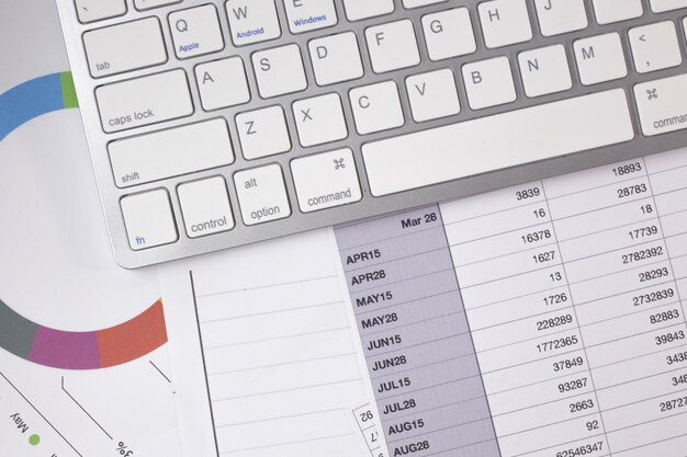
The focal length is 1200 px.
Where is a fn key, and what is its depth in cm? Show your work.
Pixel: (148, 219)
Opposite edges: (142, 193), (155, 246)
Apparent span = sqrt((155 - 142)^2 + (246 - 193)^2) = 55 px
Actual span: about 1.8 cm
Distance from the camera = focal length * actual span / apparent span = 1200 * 1.8 / 55 = 39.3 cm
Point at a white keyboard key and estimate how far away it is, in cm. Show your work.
Pixel: (498, 141)
Opposite edges: (367, 170), (628, 113)
Apparent span = sqrt((628 - 367)^2 + (170 - 113)^2) = 267 px
Actual span: about 9.0 cm
Distance from the camera = focal length * actual span / apparent span = 1200 * 9.0 / 267 = 40.4 cm
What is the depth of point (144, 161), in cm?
39.9
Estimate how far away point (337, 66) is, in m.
0.401
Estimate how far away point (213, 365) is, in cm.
41.4
